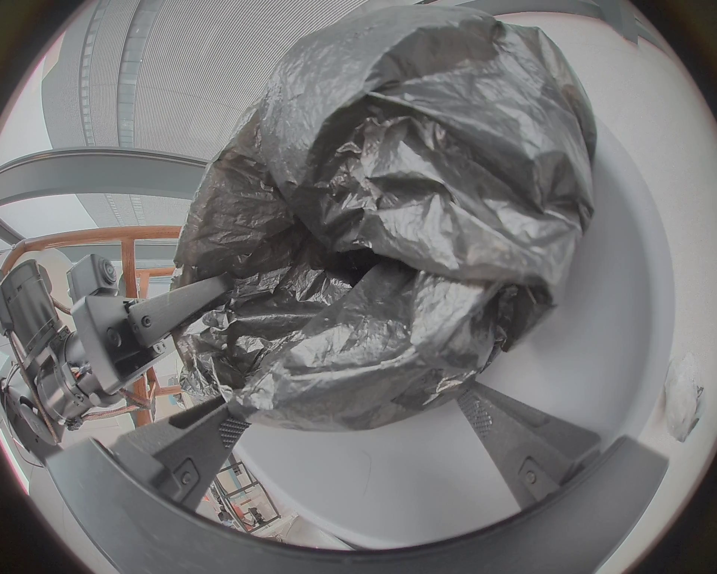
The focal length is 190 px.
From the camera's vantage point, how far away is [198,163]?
59.9cm
